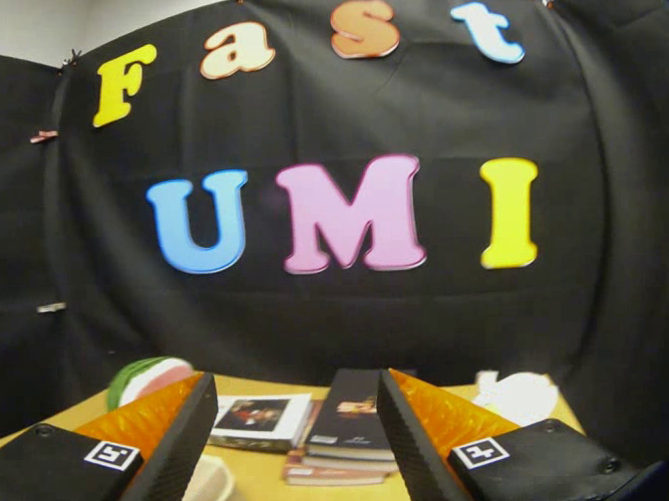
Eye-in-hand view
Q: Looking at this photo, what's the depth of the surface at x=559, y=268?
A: About 736 millimeters.
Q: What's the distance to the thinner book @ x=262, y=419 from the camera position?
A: About 532 millimeters.
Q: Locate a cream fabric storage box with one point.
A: I don't see any cream fabric storage box in this image.
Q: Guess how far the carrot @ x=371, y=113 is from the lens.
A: There isn't a carrot in this view.
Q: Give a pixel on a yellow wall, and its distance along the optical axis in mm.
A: I don't see any yellow wall in this image.
